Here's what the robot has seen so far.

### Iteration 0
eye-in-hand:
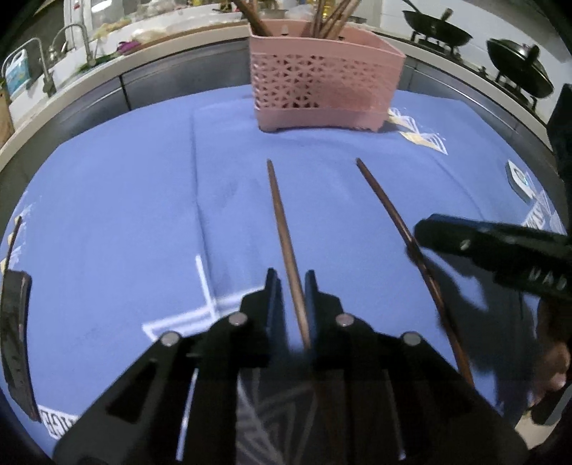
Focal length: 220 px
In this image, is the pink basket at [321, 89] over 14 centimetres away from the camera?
yep

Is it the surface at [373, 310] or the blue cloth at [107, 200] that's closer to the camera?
the surface at [373, 310]

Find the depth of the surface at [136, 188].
16.6 centimetres

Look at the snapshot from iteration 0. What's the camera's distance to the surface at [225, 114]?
24.2 centimetres


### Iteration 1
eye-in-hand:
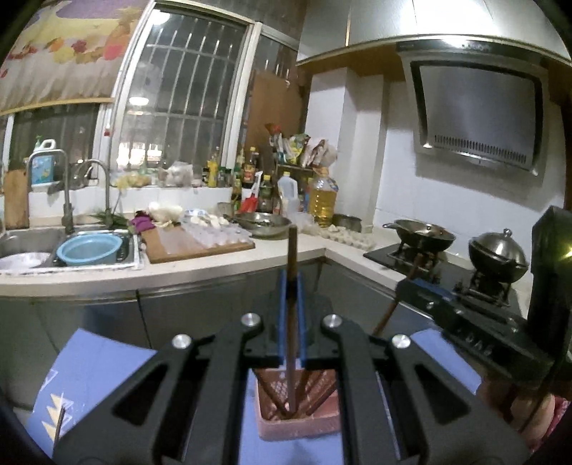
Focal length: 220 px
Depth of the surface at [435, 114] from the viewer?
77.4 centimetres

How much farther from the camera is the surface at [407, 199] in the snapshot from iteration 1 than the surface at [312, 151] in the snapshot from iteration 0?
95.5 centimetres

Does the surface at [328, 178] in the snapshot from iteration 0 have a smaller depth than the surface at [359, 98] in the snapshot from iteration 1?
yep

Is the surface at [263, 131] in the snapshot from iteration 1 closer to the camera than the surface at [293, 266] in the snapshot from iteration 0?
nope

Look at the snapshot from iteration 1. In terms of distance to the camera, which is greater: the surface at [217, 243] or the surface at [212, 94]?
the surface at [212, 94]

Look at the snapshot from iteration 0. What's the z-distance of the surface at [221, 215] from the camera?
15.3 centimetres

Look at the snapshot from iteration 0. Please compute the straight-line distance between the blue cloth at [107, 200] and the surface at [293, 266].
18.5 centimetres

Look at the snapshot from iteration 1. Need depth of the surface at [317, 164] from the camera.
126.2 centimetres

